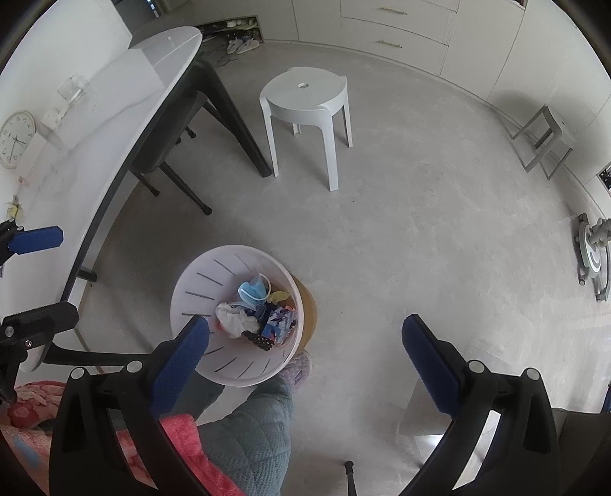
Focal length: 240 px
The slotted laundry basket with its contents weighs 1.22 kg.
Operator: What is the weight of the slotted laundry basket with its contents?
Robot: 1.22 kg
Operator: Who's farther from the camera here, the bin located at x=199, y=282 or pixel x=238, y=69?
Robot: Pixel x=238, y=69.
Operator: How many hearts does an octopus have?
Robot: Three
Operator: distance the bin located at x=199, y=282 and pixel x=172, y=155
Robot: 1.166 meters.
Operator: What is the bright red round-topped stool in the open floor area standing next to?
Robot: The round-topped stool is white, not red, and it stands next to the table.
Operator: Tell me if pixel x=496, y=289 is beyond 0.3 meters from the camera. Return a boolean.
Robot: True
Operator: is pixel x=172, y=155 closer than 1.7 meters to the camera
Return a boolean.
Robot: True
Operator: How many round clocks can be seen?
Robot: One
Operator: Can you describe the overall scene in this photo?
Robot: This is a wide-angle view of a room with a smooth grey floor, white cabinets along the far side and a table on the left. A slotted basket holding crumpled fabric and a face mask sits near a person's leg, and there are stools around the room. Dark gripper parts with blue pads show along the lower and left edges.
